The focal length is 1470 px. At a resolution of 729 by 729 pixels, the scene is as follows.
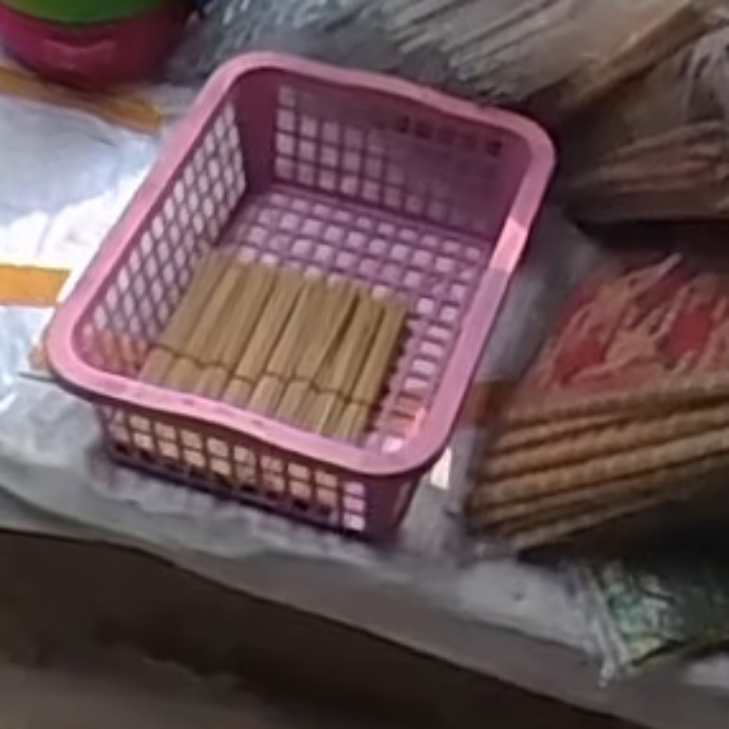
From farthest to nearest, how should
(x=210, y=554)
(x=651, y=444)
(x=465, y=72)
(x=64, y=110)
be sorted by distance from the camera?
(x=64, y=110) → (x=465, y=72) → (x=210, y=554) → (x=651, y=444)

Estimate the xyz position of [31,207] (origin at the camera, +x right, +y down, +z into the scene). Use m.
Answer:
(-0.299, -0.141, 1.330)

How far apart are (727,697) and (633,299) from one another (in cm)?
31.0

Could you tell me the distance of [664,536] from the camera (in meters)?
1.055

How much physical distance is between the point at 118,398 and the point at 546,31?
0.498 meters

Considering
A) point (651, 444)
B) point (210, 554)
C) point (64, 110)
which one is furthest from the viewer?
point (64, 110)

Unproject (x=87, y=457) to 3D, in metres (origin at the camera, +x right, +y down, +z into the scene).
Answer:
(-0.216, 0.073, 1.157)

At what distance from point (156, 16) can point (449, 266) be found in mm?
361

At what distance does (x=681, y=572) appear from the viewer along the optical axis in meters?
1.080

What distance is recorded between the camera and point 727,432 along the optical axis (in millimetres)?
978

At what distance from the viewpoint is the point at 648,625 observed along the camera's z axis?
1070mm

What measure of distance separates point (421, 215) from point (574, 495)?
36.9 cm

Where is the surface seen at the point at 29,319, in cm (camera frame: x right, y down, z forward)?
(-28.3, -3.8, 125.2)

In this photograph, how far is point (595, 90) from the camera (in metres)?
1.198

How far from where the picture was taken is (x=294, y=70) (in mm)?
1277

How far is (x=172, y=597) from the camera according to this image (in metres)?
1.468

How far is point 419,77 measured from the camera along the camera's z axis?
1270 millimetres

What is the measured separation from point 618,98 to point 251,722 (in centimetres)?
70.9

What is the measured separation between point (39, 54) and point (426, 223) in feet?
1.328

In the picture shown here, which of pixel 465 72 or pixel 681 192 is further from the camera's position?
pixel 465 72

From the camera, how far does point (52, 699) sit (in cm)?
146.9

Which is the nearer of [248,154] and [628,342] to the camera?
[628,342]

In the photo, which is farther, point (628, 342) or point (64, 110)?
point (64, 110)
